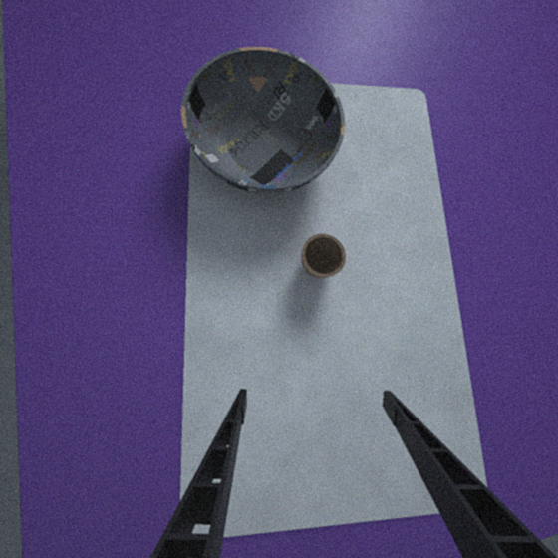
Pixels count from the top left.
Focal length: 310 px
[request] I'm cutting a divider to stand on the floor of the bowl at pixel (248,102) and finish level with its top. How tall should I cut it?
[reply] 4.5 centimetres
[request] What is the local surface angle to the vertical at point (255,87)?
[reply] 52°
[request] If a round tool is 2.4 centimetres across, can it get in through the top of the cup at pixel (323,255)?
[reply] yes
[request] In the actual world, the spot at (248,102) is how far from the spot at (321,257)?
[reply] 20.2 centimetres
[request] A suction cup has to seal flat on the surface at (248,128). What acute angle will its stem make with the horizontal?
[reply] 90°
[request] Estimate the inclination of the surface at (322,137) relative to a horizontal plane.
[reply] 43°
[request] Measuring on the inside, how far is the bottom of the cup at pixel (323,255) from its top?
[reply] 3.2 centimetres
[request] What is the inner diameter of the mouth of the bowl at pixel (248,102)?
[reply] 15.8 centimetres
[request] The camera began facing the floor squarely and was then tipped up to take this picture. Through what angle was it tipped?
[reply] 14°
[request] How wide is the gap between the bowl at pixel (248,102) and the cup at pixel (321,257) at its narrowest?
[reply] 5.1 centimetres
